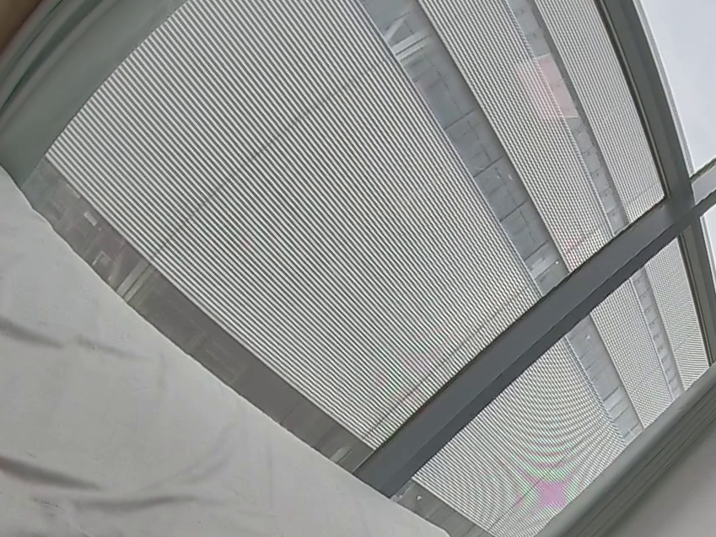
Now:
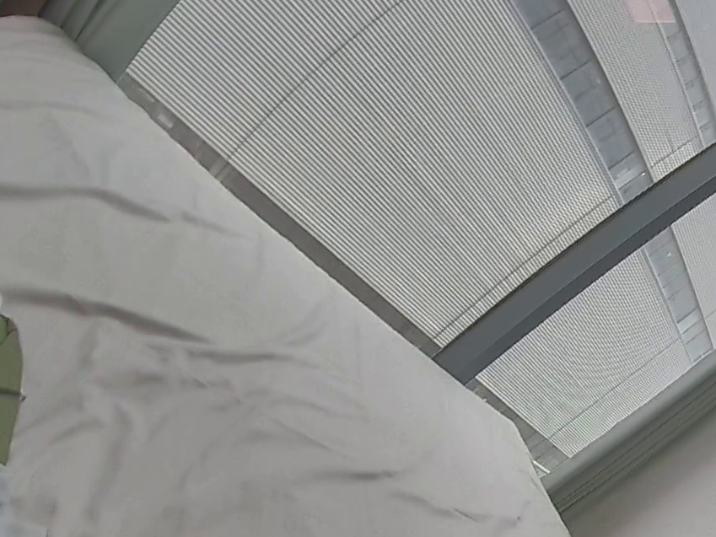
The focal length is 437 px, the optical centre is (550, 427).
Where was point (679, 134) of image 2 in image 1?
[588, 223]
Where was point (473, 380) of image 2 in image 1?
[406, 485]
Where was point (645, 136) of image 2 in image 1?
[556, 226]
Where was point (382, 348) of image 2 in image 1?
[297, 471]
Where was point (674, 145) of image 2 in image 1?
[584, 233]
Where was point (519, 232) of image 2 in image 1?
[435, 337]
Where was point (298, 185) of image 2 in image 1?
[205, 300]
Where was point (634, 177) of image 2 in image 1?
[549, 266]
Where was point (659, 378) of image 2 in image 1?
[590, 467]
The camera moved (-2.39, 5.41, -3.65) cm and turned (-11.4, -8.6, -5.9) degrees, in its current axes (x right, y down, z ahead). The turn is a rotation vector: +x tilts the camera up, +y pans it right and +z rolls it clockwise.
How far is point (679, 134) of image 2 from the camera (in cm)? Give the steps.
In image 1: (588, 223)
Lens distortion: too large to triangulate
Depth by eye ≈ 136.8 cm
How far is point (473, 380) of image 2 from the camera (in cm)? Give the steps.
In image 1: (406, 485)
Lens distortion: small
With the camera's turn undone = (406, 485) rotated by (11.4, 8.6, 5.9) degrees = (476, 386)
Parallax in y = 386 − 380 = 6 px, too small to triangulate
Depth by eye ≈ 166.9 cm
